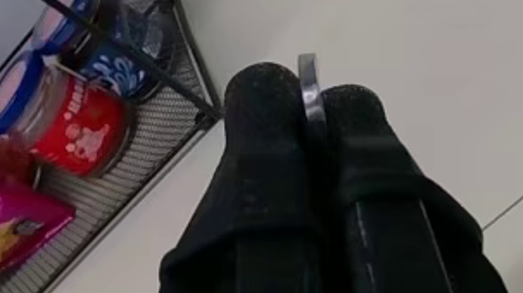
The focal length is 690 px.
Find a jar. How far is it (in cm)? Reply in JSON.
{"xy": [73, 124], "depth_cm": 43.7}
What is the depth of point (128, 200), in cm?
40.9
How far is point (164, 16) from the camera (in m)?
0.494
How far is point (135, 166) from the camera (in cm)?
43.3
